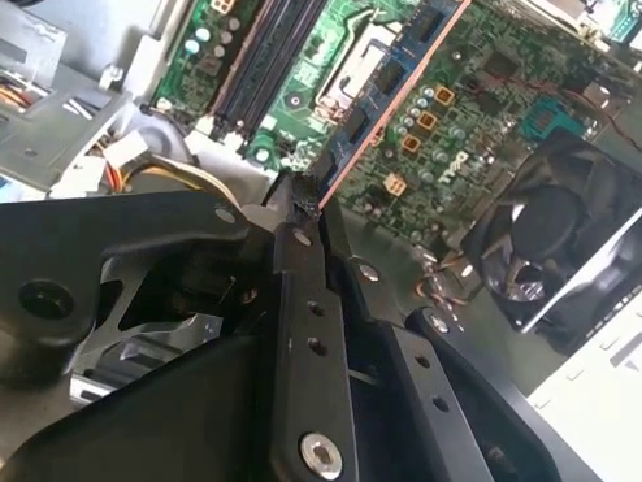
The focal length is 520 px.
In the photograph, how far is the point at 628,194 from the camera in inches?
9.46

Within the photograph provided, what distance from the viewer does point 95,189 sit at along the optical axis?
24.5cm

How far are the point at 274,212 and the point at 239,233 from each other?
0.094 feet

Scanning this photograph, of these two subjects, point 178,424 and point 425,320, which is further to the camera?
point 425,320

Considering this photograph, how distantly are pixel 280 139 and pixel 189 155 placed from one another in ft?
0.214

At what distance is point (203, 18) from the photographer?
302 mm

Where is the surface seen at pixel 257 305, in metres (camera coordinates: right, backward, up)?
(-0.012, -0.101, -0.013)

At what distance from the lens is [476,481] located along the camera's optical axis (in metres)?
0.070

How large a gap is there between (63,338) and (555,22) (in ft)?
0.892

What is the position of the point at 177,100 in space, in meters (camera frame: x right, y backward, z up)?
(-0.093, -0.326, 0.091)

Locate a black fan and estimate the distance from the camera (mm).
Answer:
[562,235], 267 mm

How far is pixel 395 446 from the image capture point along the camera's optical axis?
79 millimetres

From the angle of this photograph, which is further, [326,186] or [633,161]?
[633,161]

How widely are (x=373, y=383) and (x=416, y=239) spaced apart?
310 millimetres

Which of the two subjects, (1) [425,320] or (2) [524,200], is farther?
(2) [524,200]

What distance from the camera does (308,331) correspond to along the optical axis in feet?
0.282

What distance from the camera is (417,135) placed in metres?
0.353

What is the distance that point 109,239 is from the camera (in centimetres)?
8.4
